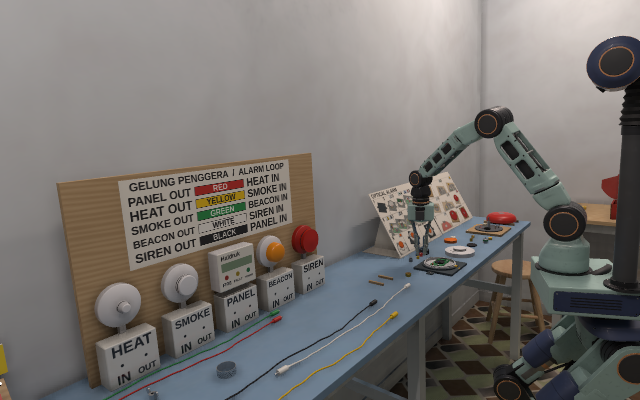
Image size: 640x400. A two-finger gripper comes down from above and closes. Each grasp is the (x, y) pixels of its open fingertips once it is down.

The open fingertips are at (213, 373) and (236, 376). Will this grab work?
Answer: No

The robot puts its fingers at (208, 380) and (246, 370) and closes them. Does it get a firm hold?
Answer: Yes

